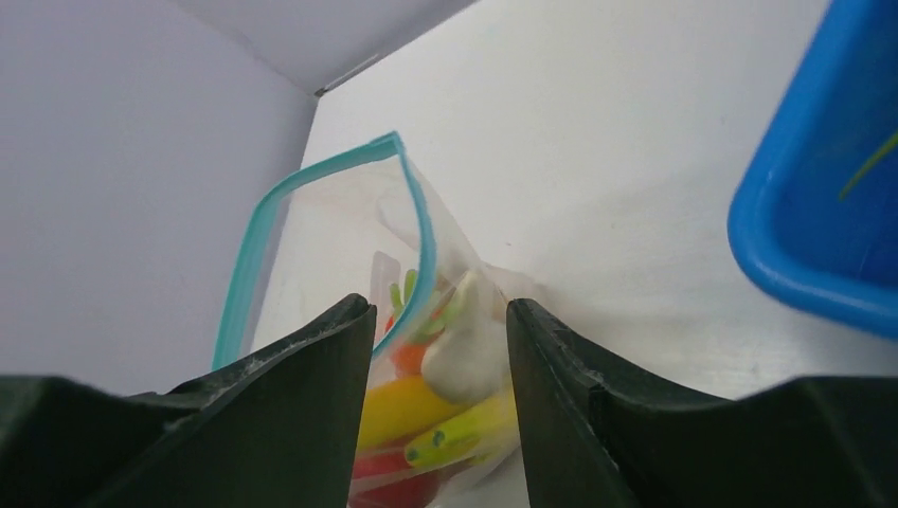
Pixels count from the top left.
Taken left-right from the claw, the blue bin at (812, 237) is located 192 millimetres right.
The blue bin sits 234 millimetres from the camera.
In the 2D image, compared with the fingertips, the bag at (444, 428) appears lower.
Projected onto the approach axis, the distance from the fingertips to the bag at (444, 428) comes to 17 millimetres.
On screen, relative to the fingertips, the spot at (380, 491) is lower.
